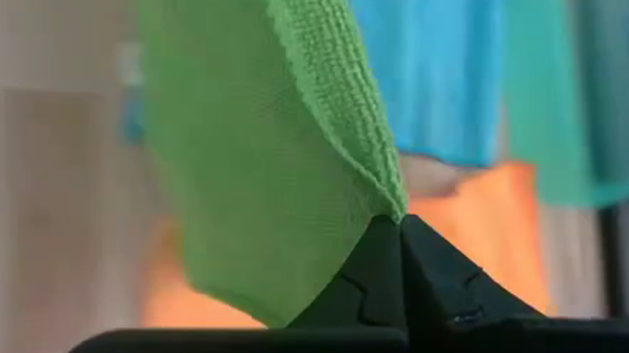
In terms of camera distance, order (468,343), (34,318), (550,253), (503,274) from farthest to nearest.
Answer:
(550,253), (503,274), (34,318), (468,343)

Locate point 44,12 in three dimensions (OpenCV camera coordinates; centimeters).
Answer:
(-12.7, -7.8, 22.0)

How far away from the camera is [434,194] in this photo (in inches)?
14.45

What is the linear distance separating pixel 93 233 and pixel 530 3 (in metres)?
0.47

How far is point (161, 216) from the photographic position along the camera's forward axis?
246 mm

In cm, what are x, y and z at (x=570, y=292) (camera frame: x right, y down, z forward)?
(27.8, 12.7, 48.3)

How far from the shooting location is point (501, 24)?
43.3cm

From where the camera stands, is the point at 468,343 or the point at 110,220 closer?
the point at 468,343

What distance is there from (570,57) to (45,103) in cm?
53.9

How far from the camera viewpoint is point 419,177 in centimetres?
36.0

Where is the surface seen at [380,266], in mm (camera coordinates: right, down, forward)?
(11, 15, 77)

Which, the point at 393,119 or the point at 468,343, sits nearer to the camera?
the point at 468,343

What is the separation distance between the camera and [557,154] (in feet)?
1.59

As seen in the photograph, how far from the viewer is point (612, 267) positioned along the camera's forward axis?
525mm

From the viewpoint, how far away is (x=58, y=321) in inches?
8.57

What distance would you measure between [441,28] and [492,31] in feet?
0.25

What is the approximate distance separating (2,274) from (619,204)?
594 mm

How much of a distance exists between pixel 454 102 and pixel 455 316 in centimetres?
35.5

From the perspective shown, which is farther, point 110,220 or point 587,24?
point 587,24

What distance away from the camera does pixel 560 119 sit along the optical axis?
0.49 metres

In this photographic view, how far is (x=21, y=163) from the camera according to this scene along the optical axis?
213mm

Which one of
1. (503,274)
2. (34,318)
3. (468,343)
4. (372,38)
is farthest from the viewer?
(503,274)

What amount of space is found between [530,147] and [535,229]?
3.34 inches
